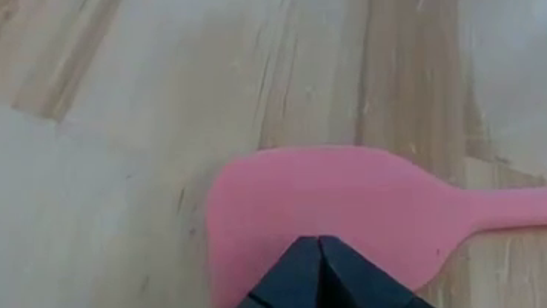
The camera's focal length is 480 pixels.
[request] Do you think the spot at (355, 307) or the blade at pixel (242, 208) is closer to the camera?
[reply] The spot at (355, 307)
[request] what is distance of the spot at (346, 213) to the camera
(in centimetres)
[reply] 12.8 cm
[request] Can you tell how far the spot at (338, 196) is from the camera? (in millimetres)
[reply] 130 mm
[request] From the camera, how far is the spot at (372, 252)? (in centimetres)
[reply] 12.5 cm
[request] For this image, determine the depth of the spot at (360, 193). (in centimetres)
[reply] 13.2 cm
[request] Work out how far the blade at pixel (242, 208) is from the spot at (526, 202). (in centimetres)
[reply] 8.5 cm
